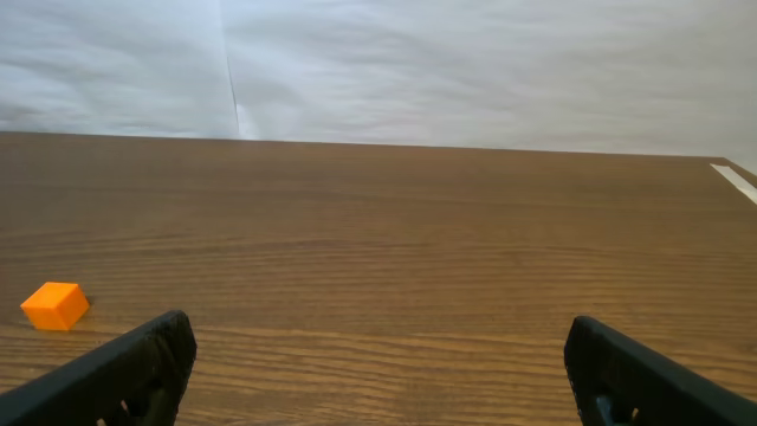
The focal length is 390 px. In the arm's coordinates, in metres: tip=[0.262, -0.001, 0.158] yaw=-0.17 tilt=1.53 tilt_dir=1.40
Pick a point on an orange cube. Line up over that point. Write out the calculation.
Orange cube: pixel (56, 305)
Going straight down, the gripper lands: below the image
Offset right in the image ≈ -0.244 m
Offset up in the image ≈ 0.143 m
Image right, in the arm's axes = (cos(yaw), sin(yaw)) = (cos(-0.17), sin(-0.17)) = (0.986, -0.169)
Image up, in the arm's axes = (-sin(yaw), cos(yaw)) = (0.169, 0.986)
Move = offset right × image right + offset up × image up = -0.244 × (0.986, -0.169) + 0.143 × (0.169, 0.986) = (-0.216, 0.182) m
Target = tip + move = (0.262, -0.001) + (-0.216, 0.182) = (0.046, 0.181) m
Length of the move = √((-0.216)² + 0.182²) = 0.282 m
Already lined up (within 0.02 m)? 0.282 ≥ 0.02, so no
